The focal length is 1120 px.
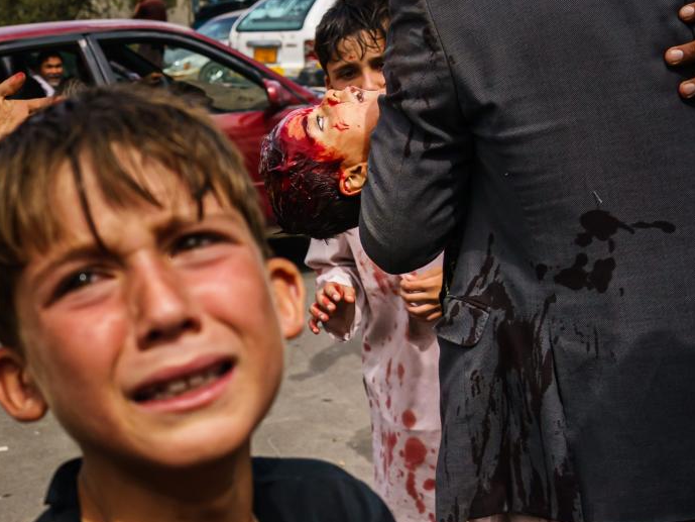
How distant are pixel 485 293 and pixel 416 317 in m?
0.96

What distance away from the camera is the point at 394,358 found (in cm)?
302

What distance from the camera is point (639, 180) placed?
1800 mm

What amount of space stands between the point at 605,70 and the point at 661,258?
12.3 inches

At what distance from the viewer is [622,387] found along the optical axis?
1.84m

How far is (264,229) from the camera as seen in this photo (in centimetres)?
138

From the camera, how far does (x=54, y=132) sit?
1.26 m

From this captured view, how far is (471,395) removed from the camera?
1988mm

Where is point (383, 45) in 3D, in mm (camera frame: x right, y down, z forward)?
(102, -603, 3152)

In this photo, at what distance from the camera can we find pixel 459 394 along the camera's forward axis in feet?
6.59

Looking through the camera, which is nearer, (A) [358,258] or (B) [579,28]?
(B) [579,28]

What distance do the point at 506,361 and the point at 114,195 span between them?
95cm

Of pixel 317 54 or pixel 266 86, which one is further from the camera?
pixel 266 86

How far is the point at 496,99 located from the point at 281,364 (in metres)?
0.75

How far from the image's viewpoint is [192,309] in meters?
1.16

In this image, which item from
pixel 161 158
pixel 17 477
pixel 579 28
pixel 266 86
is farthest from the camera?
pixel 266 86

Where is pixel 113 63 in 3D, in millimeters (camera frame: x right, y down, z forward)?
(-1543, -1304, 7352)

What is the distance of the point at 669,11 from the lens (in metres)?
1.81

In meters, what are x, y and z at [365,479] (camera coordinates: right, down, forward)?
(0.08, 0.90, 4.66)

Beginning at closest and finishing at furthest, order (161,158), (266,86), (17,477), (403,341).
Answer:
(161,158), (403,341), (17,477), (266,86)

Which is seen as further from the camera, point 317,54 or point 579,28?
point 317,54

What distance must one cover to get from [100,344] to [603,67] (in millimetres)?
1005

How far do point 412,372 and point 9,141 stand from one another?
6.05 ft
